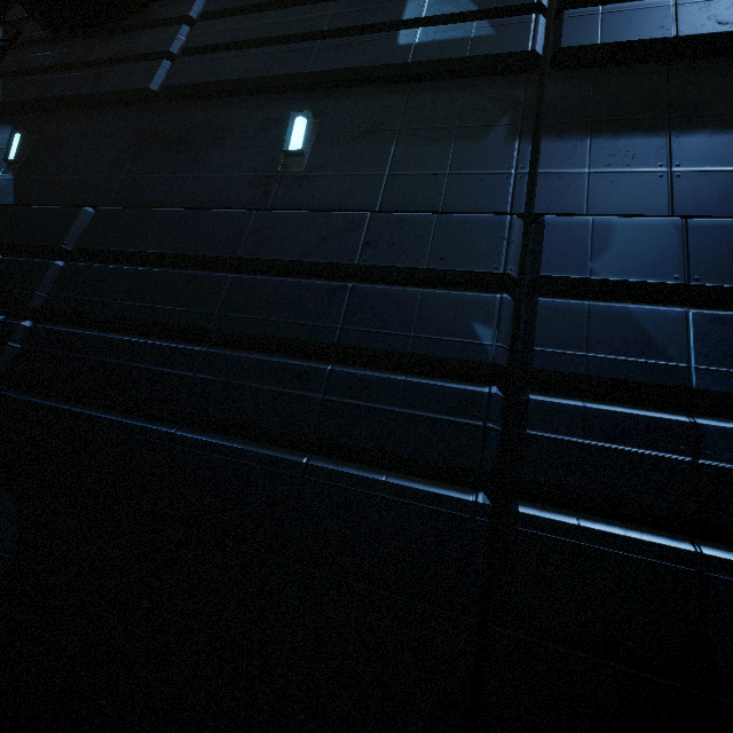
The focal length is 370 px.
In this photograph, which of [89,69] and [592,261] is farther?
[89,69]

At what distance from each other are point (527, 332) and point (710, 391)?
4.58ft

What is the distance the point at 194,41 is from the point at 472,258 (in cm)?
659

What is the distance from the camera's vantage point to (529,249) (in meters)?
3.88

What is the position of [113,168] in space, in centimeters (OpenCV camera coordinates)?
(-409, -320, 593)

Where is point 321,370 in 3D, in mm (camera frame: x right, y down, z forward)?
(-449, 40, 3637)

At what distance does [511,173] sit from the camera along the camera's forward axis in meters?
4.20

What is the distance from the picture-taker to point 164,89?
608 cm

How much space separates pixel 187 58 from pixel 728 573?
9.31 metres

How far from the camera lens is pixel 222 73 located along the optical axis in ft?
19.0

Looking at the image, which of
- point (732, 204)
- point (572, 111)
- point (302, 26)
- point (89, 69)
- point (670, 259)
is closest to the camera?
point (670, 259)

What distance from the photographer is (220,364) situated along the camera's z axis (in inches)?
154

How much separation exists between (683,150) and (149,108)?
778cm

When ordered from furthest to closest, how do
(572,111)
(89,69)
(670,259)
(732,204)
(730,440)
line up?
(89,69)
(572,111)
(732,204)
(670,259)
(730,440)

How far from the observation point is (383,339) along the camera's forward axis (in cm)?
360

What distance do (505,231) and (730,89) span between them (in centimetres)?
299

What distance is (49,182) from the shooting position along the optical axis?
6199 millimetres

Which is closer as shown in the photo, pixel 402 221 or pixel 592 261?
pixel 592 261

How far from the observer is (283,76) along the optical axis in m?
5.45

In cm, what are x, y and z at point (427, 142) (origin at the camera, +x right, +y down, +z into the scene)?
(78, -283, 464)

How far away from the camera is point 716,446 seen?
8.89 ft

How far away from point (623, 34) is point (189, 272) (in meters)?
5.82
